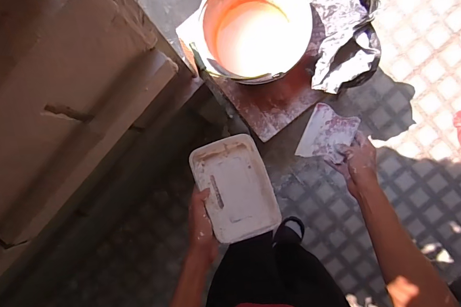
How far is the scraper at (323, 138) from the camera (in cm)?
63.6
